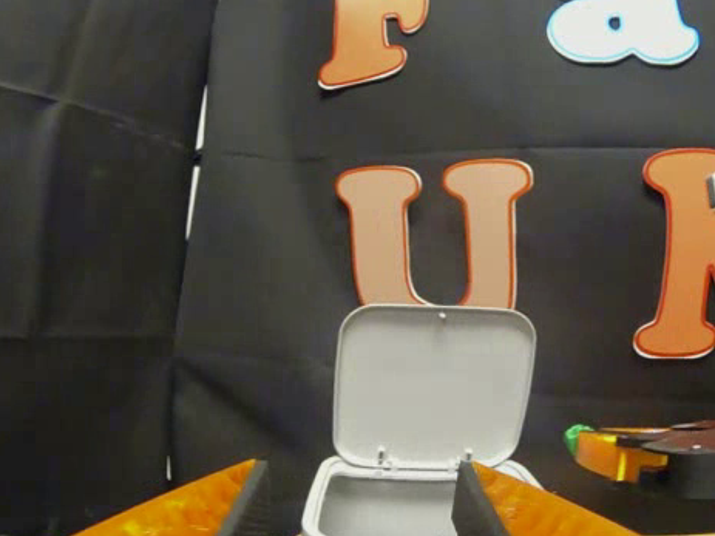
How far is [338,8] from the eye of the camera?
35.29 inches

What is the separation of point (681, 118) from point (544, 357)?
0.465m

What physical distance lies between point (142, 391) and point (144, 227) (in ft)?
1.141

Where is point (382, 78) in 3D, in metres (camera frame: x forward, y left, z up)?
(0.837, -0.046, 0.391)

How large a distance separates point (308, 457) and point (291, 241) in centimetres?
46.6

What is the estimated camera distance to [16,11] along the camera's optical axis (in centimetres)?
53.7

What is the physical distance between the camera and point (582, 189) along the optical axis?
0.667 meters

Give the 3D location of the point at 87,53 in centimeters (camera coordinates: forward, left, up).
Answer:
(68.5, 46.9, 41.0)

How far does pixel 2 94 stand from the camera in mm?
553

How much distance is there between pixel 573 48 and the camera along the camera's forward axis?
0.679 m

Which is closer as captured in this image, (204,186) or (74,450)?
(74,450)

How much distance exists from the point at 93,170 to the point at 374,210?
1.591 ft

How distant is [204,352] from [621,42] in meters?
0.984

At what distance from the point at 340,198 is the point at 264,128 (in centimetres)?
23.5

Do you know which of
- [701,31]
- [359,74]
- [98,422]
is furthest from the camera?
[359,74]

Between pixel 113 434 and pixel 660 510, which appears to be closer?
pixel 660 510

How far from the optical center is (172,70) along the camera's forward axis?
87.8cm

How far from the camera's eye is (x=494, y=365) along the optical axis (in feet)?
1.667

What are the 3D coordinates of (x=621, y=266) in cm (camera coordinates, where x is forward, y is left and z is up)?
(64.2, -38.0, -0.4)

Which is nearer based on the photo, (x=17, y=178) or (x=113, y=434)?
(x=17, y=178)

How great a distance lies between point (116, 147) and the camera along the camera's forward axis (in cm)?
77.2

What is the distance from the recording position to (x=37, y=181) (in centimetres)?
63.3

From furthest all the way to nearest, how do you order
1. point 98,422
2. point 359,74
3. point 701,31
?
1. point 359,74
2. point 98,422
3. point 701,31
